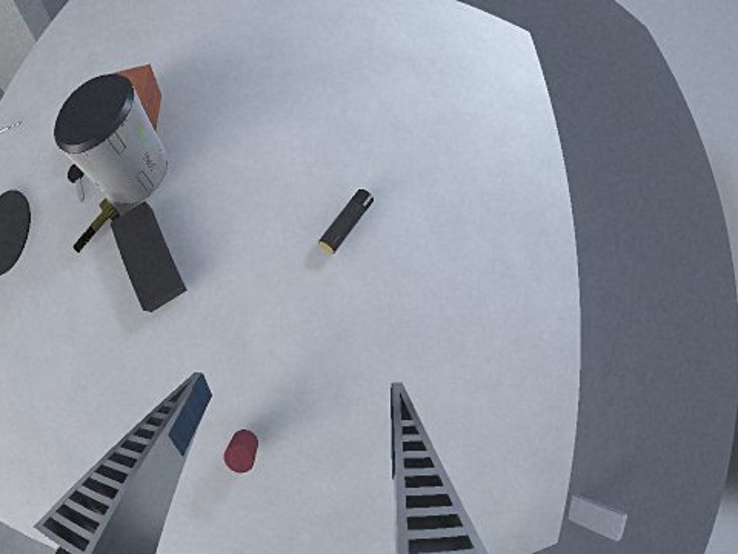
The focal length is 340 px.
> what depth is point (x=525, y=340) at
34.4 cm
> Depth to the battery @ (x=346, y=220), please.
29.9 cm
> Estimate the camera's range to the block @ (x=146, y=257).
24.7 cm
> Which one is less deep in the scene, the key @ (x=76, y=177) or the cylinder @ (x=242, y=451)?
the cylinder
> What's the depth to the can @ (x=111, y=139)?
17.9 cm
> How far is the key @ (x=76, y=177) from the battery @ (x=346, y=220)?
29.7 cm
